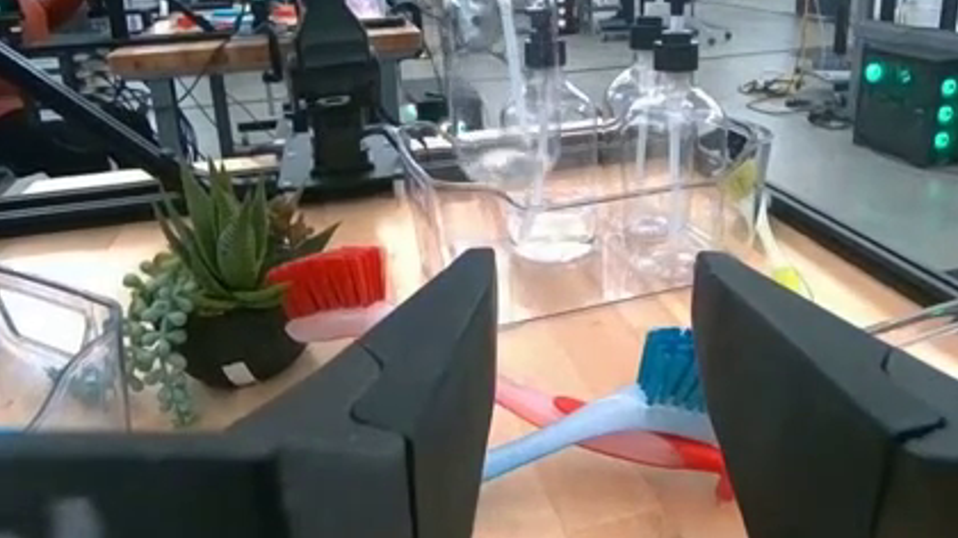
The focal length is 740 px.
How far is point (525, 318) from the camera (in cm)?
50.9
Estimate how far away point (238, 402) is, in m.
0.428
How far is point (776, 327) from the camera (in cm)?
7.9
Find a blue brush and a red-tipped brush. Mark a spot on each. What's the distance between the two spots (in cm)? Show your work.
Blue brush: pixel (658, 406), depth ≈ 33.6 cm
Red-tipped brush: pixel (334, 304), depth ≈ 39.4 cm
Gap in the image plane ≈ 16.5 cm
Depth gap = 39.4 - 33.6 = 5.8 cm
Distance = √(gap in the image plane² + depth gap²) = √(16.5² + 5.8²) = 17.5 cm
